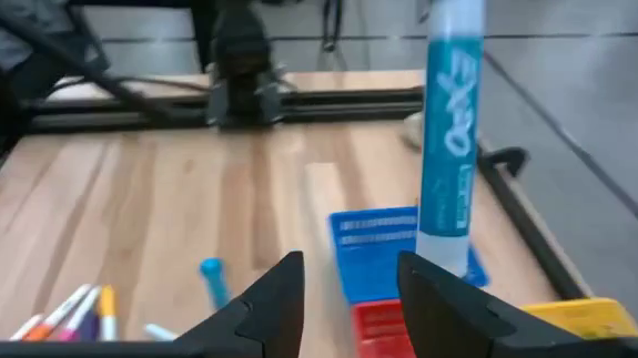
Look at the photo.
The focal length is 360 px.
how far is the blue marker seen at <452, 181> in front of gripper along the direction its pointing

Approx. 1.7 cm.

For alignment with the blue marker seen at <452, 181>, would you move the gripper left or right?

Right.

Work out whether, in its camera frame, the gripper shifts up or down to point straight at the blue marker seen at <452, 181>.

Up.

